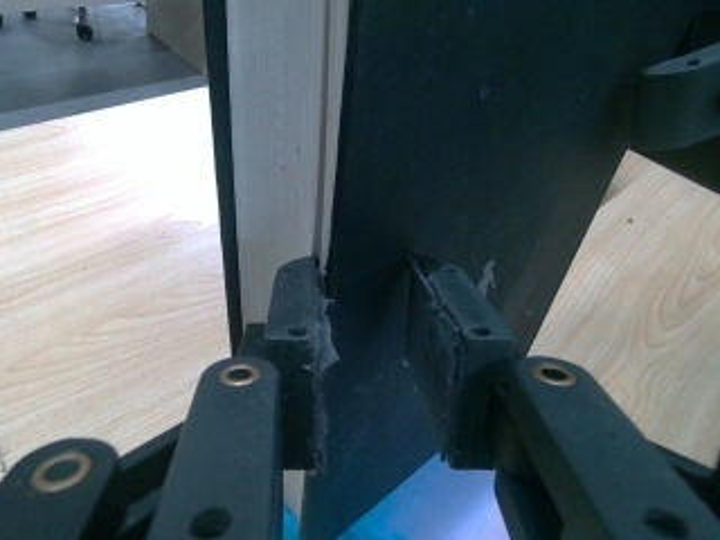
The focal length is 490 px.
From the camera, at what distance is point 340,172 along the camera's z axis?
3.30 inches

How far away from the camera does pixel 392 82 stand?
0.081 meters

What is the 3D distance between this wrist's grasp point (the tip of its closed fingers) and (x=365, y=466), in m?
0.085

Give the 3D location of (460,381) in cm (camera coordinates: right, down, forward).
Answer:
(1.5, 1.6, 7.4)

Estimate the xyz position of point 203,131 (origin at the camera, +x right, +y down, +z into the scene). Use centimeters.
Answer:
(-14.6, -12.9, 44.4)

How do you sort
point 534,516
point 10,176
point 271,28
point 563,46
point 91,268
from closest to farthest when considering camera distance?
point 534,516
point 271,28
point 563,46
point 91,268
point 10,176

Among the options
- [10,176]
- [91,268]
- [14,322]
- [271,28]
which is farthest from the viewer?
[10,176]

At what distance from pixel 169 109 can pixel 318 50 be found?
1.433 feet

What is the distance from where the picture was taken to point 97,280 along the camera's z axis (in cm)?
29.8

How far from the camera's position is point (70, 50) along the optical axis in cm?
171.4

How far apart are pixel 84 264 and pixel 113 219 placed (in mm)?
48

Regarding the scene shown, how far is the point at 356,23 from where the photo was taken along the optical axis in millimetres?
73

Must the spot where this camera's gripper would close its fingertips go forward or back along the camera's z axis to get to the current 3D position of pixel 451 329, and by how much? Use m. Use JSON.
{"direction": "back", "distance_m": 0.036}

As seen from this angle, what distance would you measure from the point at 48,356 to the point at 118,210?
0.131 meters

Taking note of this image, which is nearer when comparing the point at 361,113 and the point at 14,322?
the point at 361,113

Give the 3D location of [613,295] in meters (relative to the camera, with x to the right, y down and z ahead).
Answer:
(0.195, 0.020, 0.396)

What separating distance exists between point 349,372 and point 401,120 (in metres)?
0.059

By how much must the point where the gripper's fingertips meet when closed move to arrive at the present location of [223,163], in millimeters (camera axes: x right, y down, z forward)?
(-35, -36, 12)

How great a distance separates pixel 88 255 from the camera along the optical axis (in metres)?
0.310

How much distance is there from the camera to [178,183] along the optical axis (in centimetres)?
38.2

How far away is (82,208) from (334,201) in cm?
32.3

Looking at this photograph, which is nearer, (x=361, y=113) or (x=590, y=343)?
(x=361, y=113)

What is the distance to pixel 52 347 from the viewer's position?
258mm

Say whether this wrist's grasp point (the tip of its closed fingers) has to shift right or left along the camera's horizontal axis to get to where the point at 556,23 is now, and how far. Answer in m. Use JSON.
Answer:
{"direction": "right", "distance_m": 0.041}

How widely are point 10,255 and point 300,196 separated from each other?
0.962ft

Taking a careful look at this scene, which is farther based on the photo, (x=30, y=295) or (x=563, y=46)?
(x=30, y=295)

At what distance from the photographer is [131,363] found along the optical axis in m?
0.263
